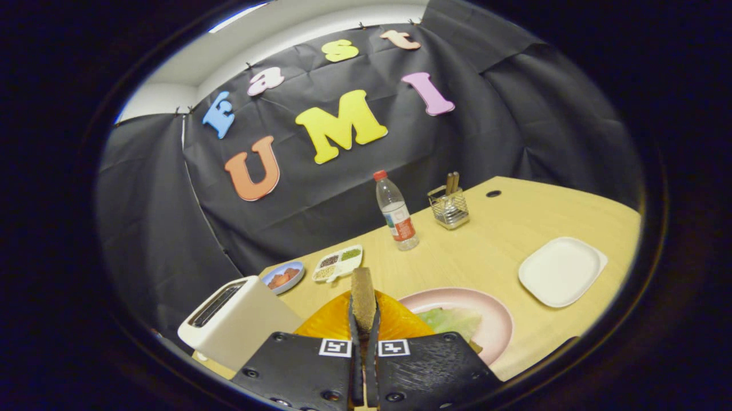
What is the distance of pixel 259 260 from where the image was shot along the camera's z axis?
0.825 m

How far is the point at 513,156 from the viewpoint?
2.392 feet

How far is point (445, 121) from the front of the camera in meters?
0.744

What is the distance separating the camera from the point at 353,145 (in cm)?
77.4

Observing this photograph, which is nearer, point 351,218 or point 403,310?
point 403,310

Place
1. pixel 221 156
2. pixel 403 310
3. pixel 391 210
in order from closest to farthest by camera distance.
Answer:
pixel 403 310
pixel 391 210
pixel 221 156

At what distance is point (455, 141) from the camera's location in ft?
2.507

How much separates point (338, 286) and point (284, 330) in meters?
0.222

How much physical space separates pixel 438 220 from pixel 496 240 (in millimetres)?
199

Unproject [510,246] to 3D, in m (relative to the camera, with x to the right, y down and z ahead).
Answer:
(0.280, 0.089, 0.284)

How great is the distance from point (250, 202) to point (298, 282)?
0.551m

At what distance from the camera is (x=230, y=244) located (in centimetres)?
76.7

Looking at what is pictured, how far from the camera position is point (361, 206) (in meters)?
0.815

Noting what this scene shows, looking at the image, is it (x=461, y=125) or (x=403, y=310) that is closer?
(x=403, y=310)

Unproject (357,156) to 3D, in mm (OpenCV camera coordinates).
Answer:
(-61, -265, 781)

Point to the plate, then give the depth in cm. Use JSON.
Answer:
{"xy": [497, 319], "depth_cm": 13.9}

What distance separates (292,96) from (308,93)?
0.284 ft

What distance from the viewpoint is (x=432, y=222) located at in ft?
1.777
